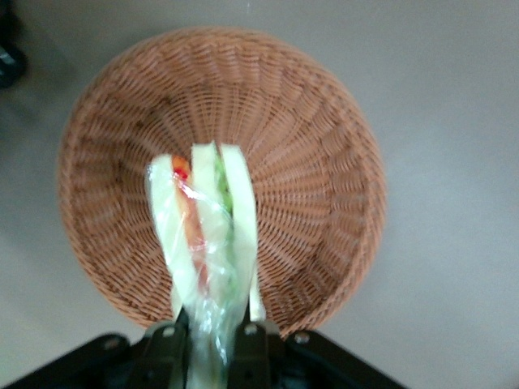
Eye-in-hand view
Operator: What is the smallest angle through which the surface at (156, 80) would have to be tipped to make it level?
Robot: about 60 deg
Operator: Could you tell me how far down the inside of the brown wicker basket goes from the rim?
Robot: about 0.04m
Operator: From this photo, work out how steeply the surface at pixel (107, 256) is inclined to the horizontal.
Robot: about 57 deg
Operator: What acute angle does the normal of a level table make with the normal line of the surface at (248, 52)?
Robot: about 52 deg
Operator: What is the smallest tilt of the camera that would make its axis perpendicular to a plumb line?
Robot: about 76 deg
